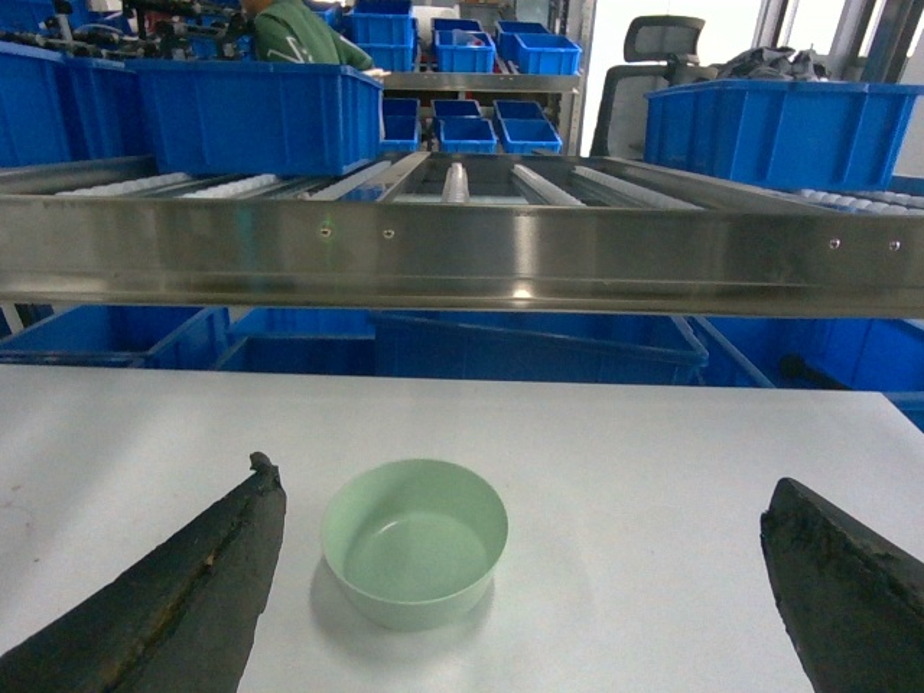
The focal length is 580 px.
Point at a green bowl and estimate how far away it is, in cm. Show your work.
Pixel: (416, 537)
Edge pixels: (346, 593), (490, 486)
Apparent size = sqrt((490 - 346)^2 + (593 - 486)^2) = 179 px
Actual size ≈ 11.9 cm
Depth = focal length * actual size / apparent size = 580 * 11.9 / 179 = 38.6 cm
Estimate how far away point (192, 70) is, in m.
0.883
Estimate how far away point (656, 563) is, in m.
0.402
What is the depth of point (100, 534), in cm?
40.9
